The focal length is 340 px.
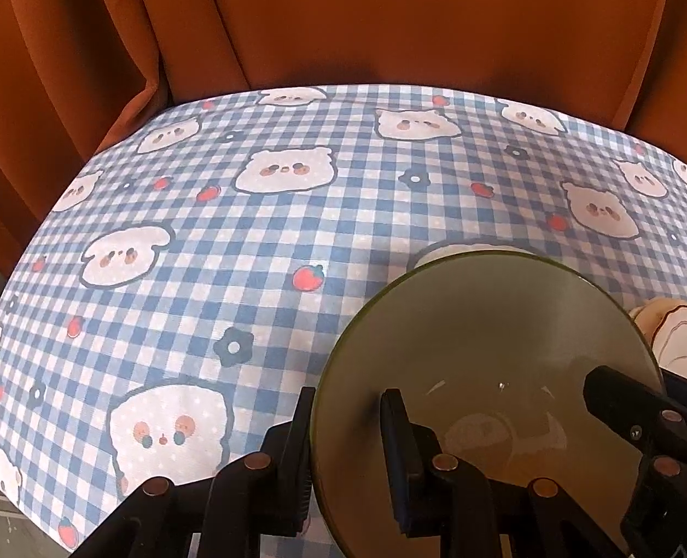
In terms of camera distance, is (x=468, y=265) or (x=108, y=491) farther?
(x=108, y=491)

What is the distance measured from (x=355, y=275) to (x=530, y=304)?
0.136m

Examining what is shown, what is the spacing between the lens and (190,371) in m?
0.205

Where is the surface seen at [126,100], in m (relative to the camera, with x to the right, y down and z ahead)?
(-0.381, -0.327, 0.443)

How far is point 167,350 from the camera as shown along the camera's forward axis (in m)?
0.215

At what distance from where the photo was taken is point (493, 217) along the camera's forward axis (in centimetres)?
26.4

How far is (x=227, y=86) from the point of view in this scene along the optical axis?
0.424 meters

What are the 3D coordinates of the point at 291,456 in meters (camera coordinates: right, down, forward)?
(-0.013, 0.044, 0.074)

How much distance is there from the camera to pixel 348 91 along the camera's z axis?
1.313ft

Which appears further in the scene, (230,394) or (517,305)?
(230,394)

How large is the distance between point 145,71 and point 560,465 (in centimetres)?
57.6

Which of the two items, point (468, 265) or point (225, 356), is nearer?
point (468, 265)

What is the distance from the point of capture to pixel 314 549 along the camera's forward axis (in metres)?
0.142

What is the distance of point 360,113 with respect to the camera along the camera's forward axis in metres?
0.365

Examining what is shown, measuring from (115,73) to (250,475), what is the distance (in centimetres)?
65.2

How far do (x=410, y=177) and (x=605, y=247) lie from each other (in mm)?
199

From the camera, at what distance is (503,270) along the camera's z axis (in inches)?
4.77
